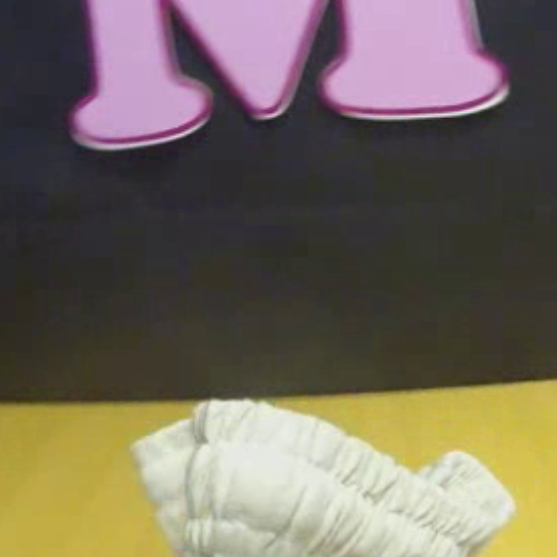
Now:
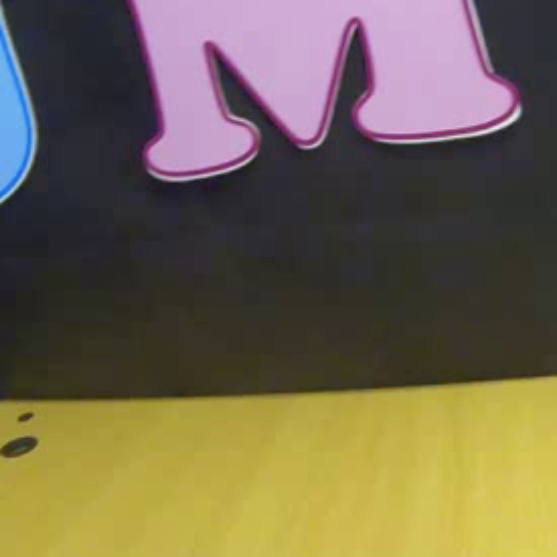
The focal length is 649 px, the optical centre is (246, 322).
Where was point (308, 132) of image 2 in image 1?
[268, 100]
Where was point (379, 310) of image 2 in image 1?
[325, 307]
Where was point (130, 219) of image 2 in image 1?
[50, 195]
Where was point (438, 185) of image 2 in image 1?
[405, 170]
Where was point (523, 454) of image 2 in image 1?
[487, 466]
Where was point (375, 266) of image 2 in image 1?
[325, 257]
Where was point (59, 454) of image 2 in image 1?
out of view
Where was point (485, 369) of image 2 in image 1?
[434, 373]
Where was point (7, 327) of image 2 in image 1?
out of view
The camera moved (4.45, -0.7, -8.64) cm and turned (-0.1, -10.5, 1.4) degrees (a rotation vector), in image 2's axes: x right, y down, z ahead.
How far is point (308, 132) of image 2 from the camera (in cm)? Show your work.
Match in image 1: (268, 100)
Lens distortion: too large to triangulate
Depth by eye ≈ 57.8 cm
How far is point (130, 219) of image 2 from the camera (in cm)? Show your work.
Match in image 1: (50, 195)
Lens distortion: too large to triangulate
Depth by eye ≈ 67.4 cm
